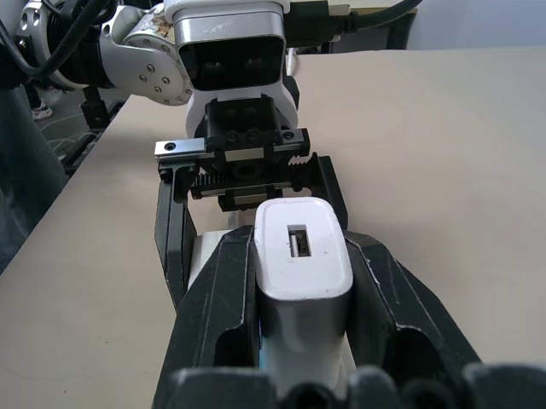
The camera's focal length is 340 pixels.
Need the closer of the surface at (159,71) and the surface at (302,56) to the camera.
the surface at (159,71)
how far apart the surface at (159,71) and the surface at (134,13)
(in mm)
54 mm
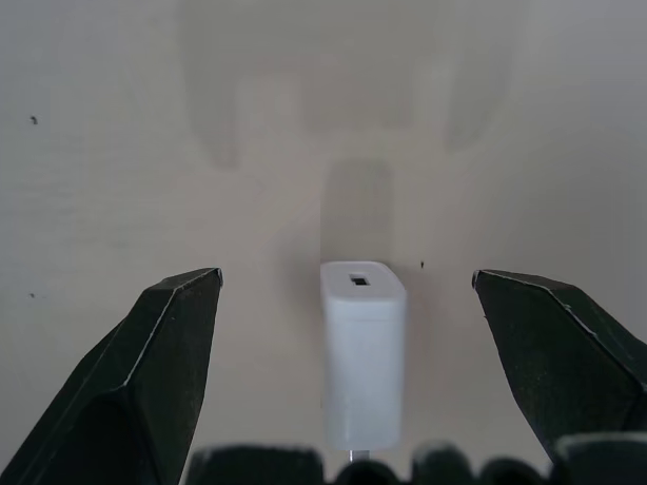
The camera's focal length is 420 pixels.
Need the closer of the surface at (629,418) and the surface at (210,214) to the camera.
the surface at (629,418)
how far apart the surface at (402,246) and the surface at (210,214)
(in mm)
67 mm
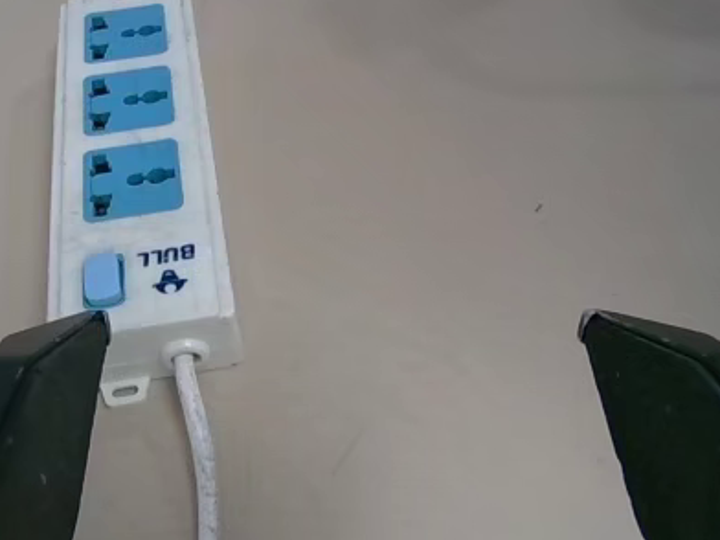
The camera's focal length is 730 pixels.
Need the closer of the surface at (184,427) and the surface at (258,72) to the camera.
the surface at (184,427)
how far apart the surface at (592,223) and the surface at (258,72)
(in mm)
159 mm
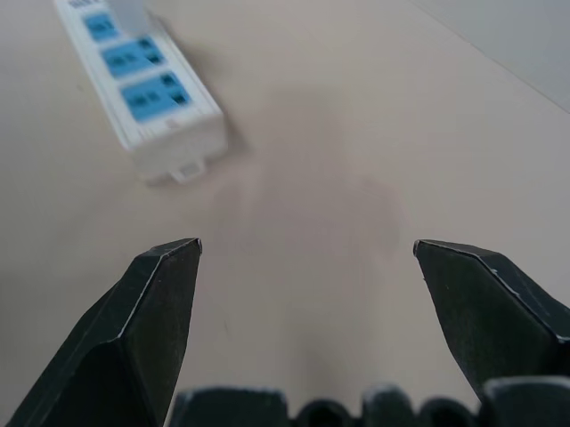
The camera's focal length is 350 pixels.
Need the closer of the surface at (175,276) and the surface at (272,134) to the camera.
the surface at (175,276)
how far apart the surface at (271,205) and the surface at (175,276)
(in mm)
131 mm
